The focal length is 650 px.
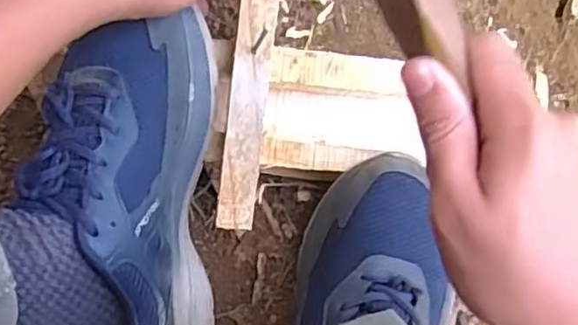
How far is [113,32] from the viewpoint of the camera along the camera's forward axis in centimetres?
41.1

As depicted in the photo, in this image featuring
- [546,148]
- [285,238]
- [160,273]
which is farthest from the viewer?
[285,238]

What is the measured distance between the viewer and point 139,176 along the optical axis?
393mm

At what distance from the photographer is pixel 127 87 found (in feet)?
1.307

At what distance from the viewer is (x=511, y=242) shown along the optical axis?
23.8 centimetres

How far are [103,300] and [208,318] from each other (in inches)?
3.43

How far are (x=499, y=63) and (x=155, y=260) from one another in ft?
0.797

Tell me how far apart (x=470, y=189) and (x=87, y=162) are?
0.759ft

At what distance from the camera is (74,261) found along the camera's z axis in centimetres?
36.6

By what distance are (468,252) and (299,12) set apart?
0.318 m

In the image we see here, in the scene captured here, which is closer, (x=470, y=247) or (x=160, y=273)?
(x=470, y=247)

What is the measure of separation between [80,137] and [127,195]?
0.146ft

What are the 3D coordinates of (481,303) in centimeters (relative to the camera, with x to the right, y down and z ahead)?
(7.5, 5.5, 25.2)

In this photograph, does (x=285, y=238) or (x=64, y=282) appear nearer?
(x=64, y=282)

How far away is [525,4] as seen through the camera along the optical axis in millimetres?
605

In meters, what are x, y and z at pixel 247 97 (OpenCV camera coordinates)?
(-0.028, -0.043, 0.428)

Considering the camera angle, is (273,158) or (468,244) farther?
(273,158)

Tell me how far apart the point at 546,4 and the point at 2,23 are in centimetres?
52.8

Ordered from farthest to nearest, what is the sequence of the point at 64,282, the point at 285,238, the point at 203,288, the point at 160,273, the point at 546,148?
the point at 285,238, the point at 203,288, the point at 160,273, the point at 64,282, the point at 546,148

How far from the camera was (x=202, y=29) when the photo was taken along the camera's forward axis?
42.7cm

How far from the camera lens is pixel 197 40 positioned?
0.426 metres

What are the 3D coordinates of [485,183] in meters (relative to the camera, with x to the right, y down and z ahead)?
(0.075, 0.008, 0.245)

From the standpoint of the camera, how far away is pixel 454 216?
24.7 centimetres
